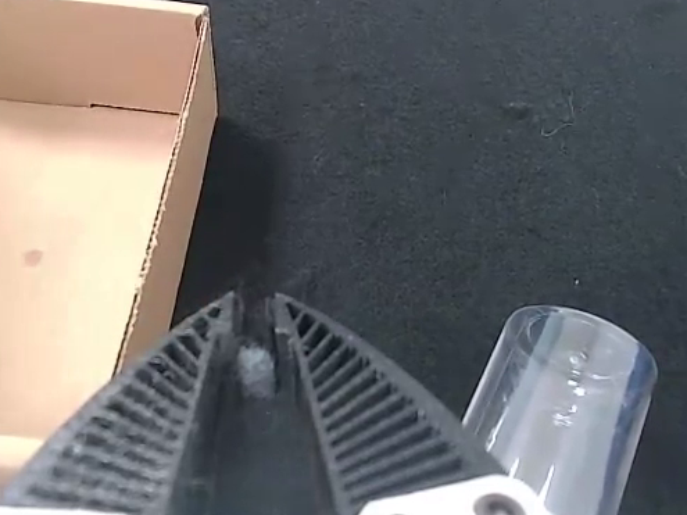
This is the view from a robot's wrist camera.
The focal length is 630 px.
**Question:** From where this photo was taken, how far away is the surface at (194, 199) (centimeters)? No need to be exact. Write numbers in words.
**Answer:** twenty-two centimetres

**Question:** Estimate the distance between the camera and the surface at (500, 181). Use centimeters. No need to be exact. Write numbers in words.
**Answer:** twenty-five centimetres

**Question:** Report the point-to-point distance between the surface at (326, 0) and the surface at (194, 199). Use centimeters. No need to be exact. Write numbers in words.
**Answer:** thirteen centimetres

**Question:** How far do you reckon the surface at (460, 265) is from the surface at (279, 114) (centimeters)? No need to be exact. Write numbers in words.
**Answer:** ten centimetres

